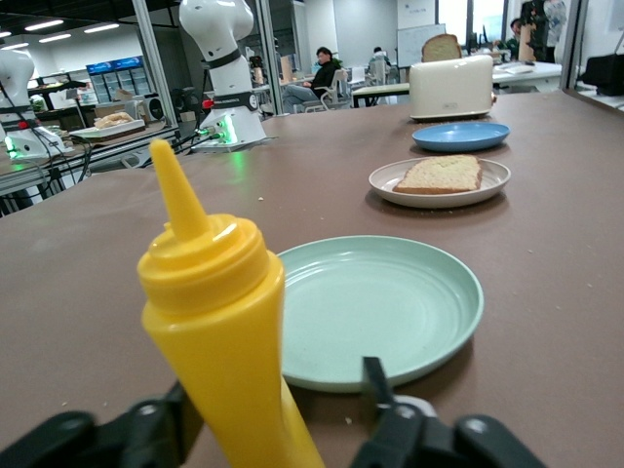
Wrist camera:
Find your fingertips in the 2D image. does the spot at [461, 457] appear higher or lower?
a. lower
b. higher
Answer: a
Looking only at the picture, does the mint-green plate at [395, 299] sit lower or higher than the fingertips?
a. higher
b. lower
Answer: a
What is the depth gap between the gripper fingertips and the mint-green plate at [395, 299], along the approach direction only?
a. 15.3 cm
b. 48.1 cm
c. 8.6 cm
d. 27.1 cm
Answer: a
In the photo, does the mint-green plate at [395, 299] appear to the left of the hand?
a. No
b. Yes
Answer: a
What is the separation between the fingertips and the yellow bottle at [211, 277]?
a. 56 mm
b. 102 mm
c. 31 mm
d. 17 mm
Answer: b
